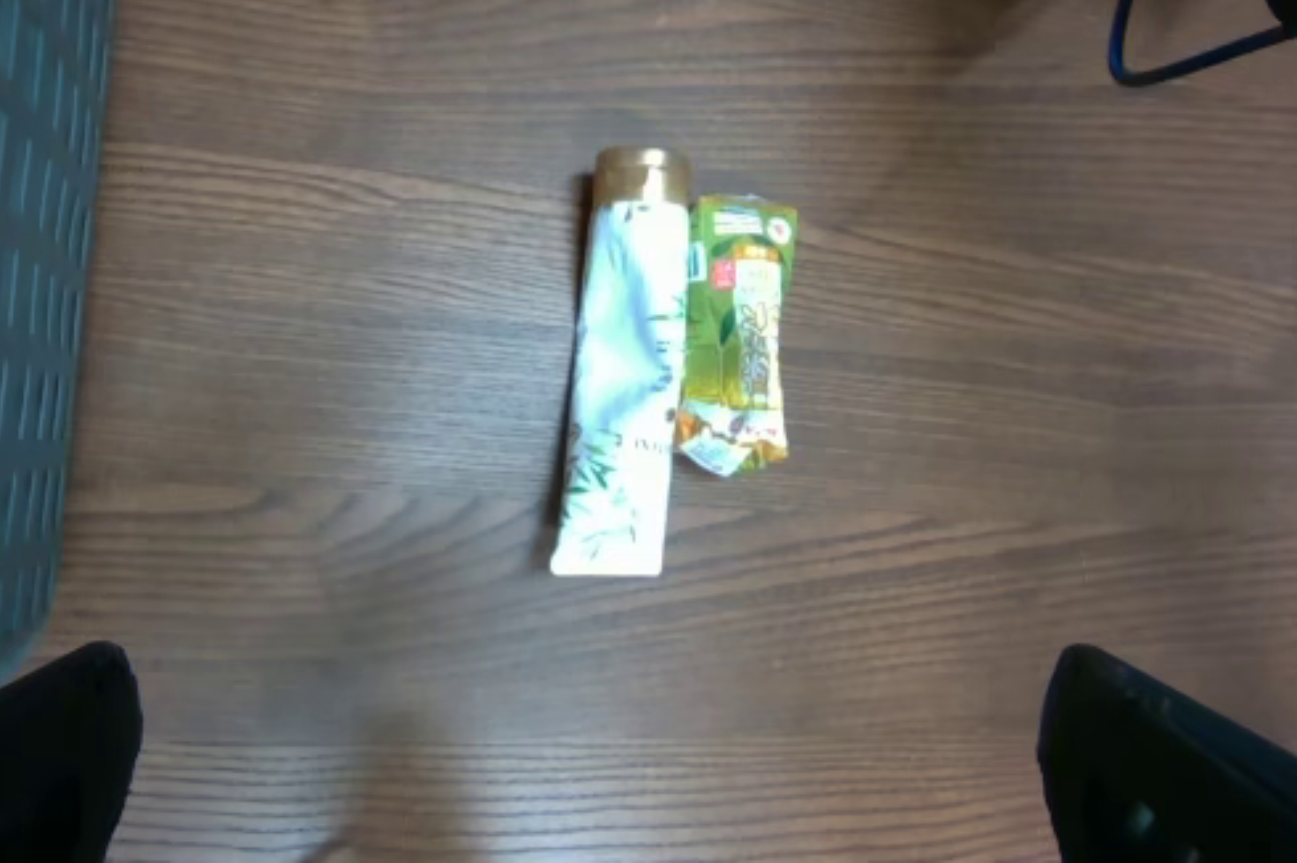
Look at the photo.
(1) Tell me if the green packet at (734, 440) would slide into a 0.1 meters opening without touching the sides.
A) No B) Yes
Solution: B)
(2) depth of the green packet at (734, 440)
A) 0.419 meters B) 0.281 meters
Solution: A)
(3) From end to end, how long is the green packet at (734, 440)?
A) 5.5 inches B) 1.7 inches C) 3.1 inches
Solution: A)
